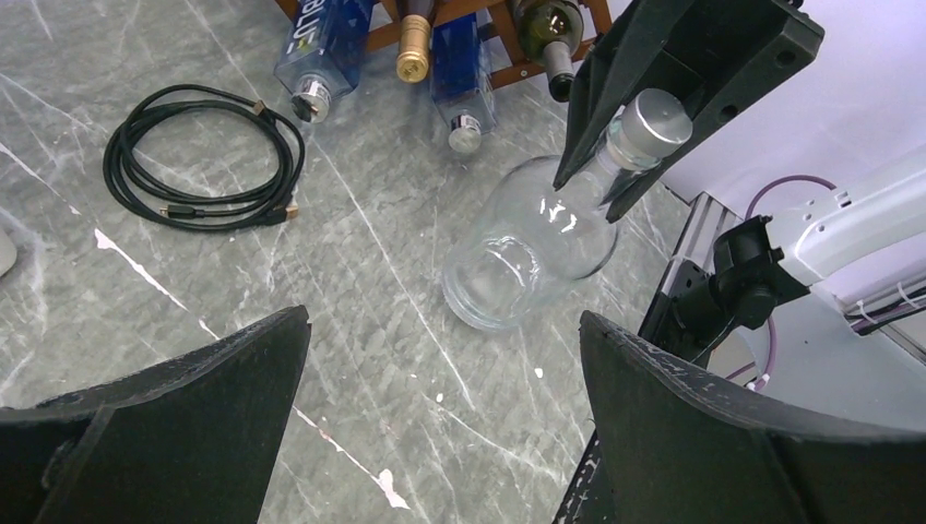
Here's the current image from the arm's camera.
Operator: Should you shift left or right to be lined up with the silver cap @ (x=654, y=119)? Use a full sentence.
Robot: To line up with the silver cap @ (x=654, y=119), the gripper must shift right.
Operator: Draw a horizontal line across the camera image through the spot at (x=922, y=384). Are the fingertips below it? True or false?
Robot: False.
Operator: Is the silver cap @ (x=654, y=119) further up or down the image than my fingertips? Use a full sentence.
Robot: In the image, the silver cap @ (x=654, y=119) appears further up.
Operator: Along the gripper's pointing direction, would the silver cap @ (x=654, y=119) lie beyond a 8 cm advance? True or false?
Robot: true
